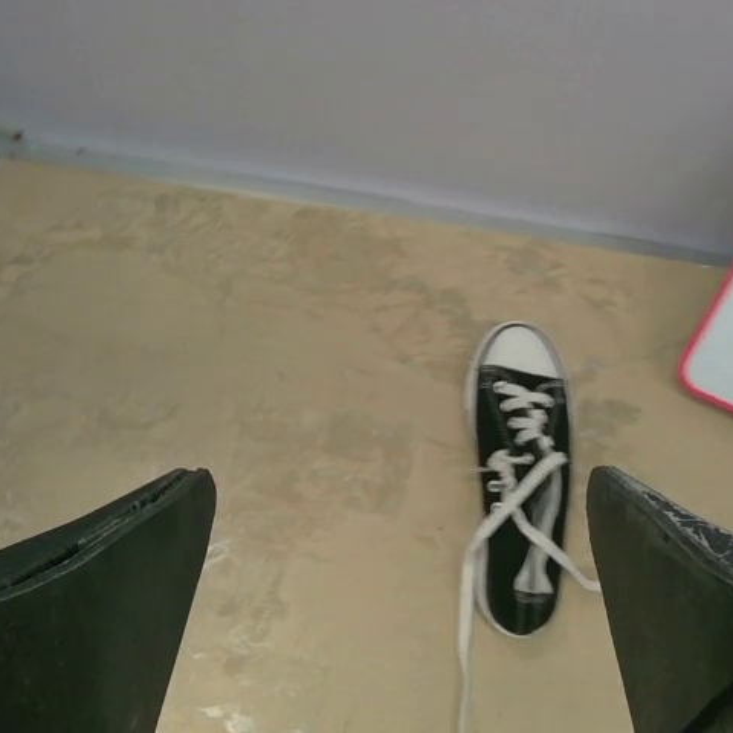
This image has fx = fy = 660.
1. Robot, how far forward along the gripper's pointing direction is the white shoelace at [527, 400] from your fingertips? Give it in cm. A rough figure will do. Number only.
26
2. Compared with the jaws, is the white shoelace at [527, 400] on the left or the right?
right
